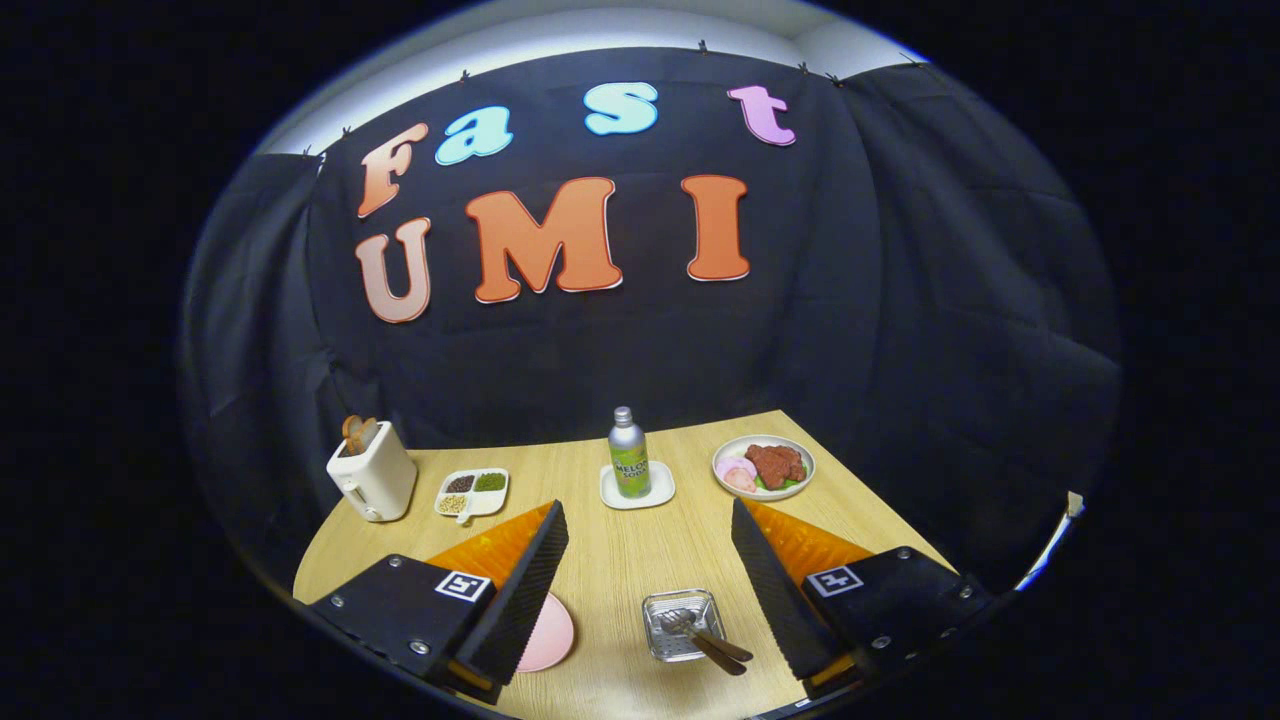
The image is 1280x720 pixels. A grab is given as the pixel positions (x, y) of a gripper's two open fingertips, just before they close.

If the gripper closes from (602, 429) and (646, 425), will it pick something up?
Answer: Yes

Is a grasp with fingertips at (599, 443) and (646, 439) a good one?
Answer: No

